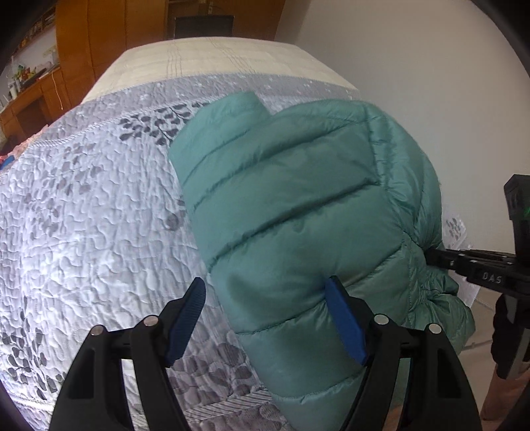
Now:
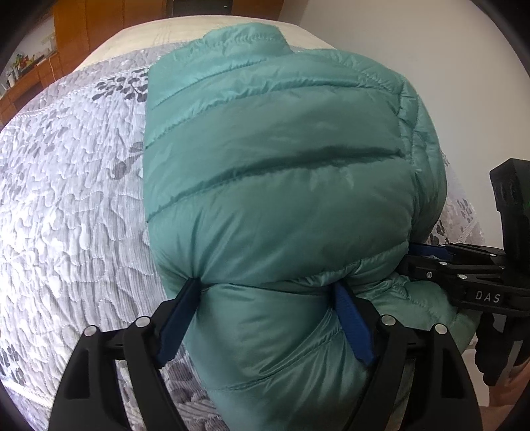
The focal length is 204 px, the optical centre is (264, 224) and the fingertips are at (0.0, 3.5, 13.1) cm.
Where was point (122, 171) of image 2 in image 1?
[175, 223]
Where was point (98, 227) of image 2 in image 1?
[164, 272]
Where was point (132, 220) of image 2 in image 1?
[196, 267]
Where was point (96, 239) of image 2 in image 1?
[164, 281]
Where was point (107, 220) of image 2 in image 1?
[172, 266]
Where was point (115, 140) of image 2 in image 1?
[160, 191]
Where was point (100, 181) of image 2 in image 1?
[156, 231]
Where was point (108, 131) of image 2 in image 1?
[150, 180]
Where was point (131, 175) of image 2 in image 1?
[186, 228]
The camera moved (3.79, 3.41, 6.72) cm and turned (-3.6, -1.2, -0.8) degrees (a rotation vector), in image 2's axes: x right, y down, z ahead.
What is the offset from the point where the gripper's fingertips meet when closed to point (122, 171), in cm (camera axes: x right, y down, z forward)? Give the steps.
Same point in image 1: (175, 223)
Lens distortion: too large to triangulate
Estimated depth ≈ 15.4 cm
Right of the camera ≈ -13.5 cm
Down from the camera ≈ -5.0 cm
From the fingertips = (right, down, depth) - fingertips = (-13.5, -5.0, 15.4) - (0.0, 3.5, 13.1) = (-13.5, -8.5, 2.3) cm
Between the fingers? no
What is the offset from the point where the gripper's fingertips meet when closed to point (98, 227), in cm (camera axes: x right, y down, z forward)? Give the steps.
Same point in image 1: (164, 272)
Lens distortion: too large to triangulate
Estimated depth ≈ 12.9 cm
Right of the camera ≈ -14.0 cm
Down from the camera ≈ 0.3 cm
From the fingertips = (right, down, depth) - fingertips = (-14.0, 0.3, 12.9) - (0.0, 3.5, 13.1) = (-14.0, -3.2, -0.2) cm
Between the fingers? no
